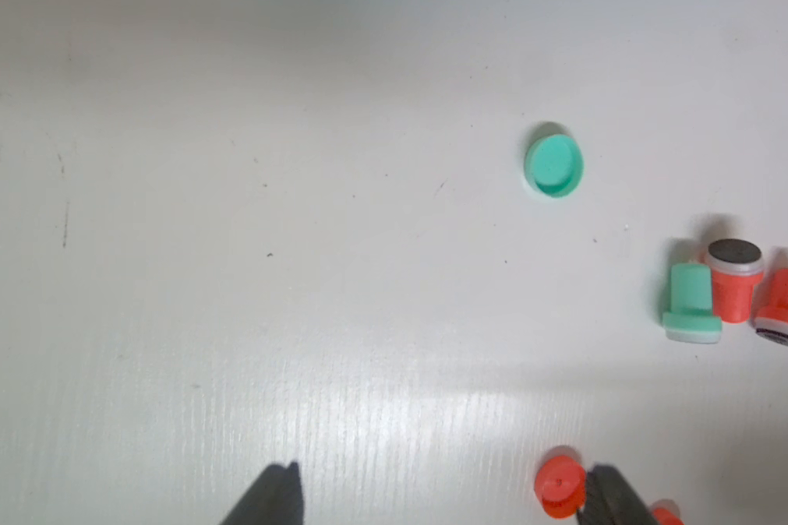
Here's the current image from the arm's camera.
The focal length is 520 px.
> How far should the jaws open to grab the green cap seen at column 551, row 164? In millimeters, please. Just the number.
28
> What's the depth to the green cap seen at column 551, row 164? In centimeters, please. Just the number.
23.6
